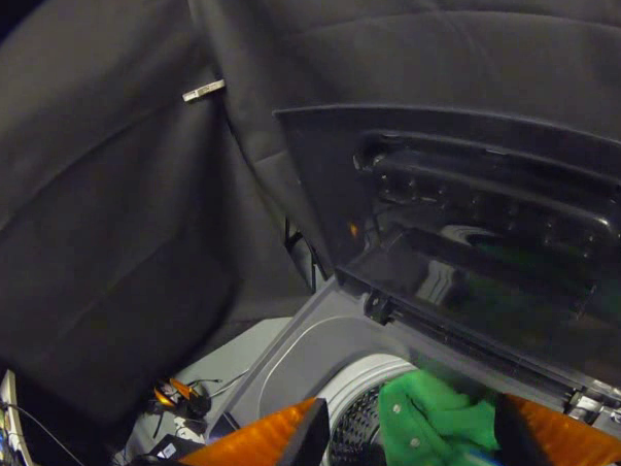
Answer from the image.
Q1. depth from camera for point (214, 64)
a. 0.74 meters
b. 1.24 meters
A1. a.

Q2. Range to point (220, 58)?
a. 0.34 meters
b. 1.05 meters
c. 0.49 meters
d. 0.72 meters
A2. d.

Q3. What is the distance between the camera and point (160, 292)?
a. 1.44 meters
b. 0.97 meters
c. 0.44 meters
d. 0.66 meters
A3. b.

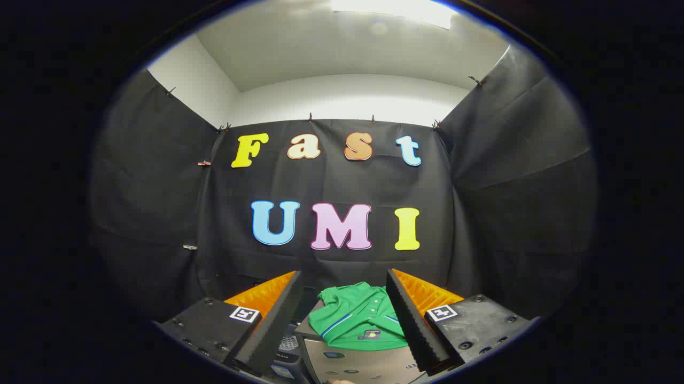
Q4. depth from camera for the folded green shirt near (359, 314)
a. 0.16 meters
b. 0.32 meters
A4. b.

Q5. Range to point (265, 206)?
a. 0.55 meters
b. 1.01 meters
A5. b.

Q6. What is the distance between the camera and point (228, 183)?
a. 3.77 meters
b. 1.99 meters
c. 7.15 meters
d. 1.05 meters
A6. d.

